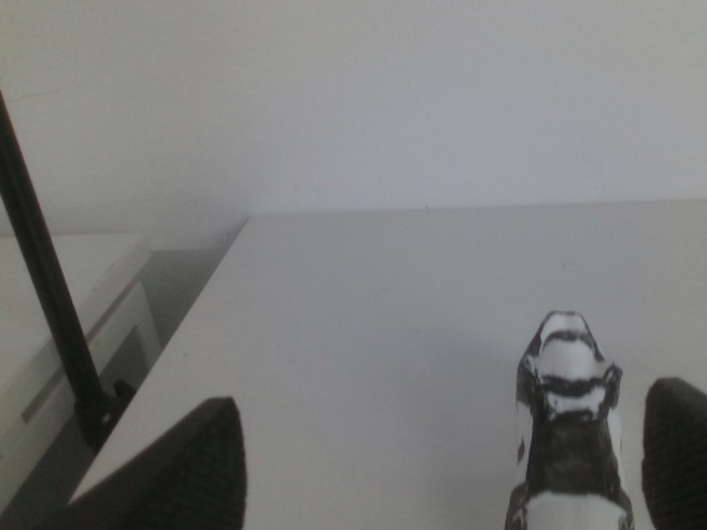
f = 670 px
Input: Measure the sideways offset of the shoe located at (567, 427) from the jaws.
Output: Right: 57 mm
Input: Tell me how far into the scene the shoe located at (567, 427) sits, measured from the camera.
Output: 289 mm
